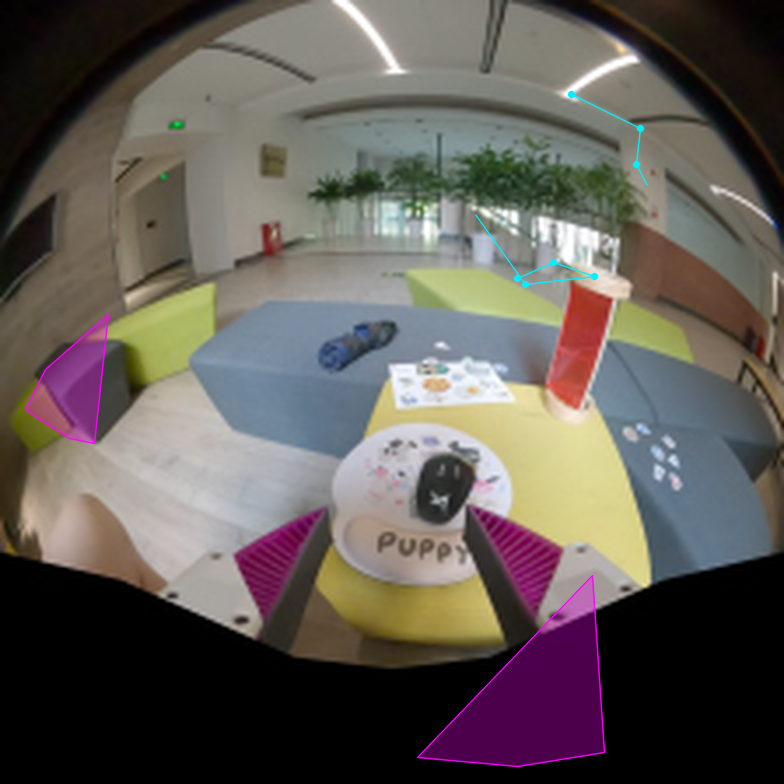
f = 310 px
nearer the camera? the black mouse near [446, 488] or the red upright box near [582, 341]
the black mouse

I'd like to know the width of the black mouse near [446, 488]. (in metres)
0.059 m

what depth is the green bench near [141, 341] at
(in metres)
1.163 m

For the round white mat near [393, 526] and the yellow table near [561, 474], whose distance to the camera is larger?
the yellow table

